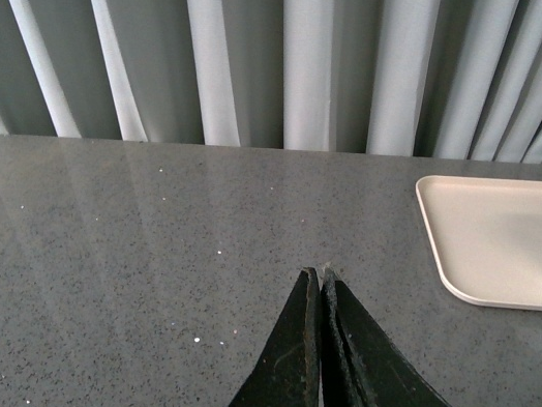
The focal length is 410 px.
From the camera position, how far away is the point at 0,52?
631 mm

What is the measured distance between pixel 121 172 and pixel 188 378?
36.3cm

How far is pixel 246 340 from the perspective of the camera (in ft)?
1.16

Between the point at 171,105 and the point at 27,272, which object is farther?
the point at 171,105

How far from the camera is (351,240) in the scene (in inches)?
18.26

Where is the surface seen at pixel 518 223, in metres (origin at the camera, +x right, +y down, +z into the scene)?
(0.297, 0.024, 0.487)

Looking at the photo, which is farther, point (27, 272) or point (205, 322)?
point (27, 272)

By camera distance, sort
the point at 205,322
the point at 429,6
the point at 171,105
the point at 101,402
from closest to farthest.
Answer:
the point at 101,402
the point at 205,322
the point at 429,6
the point at 171,105

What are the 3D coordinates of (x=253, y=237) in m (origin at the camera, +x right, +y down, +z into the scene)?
(-0.019, 0.038, 0.470)

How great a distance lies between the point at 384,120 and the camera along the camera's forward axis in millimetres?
606

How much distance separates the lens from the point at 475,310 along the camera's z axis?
37.9 cm

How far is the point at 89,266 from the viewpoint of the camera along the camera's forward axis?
433 millimetres

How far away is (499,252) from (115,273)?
1.340 ft

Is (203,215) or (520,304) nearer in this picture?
(520,304)

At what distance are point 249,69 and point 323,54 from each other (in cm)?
11.0

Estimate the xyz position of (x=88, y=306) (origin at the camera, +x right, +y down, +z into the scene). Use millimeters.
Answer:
(-170, 95, 388)

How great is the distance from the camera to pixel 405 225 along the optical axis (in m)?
0.49

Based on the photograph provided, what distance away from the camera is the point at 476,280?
410 millimetres

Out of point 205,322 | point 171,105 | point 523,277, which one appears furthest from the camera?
point 171,105

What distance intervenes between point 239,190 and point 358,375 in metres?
0.49

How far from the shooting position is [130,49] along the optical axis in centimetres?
56.3

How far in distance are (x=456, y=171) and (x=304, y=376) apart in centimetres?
59.8

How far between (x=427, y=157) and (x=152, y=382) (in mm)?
502
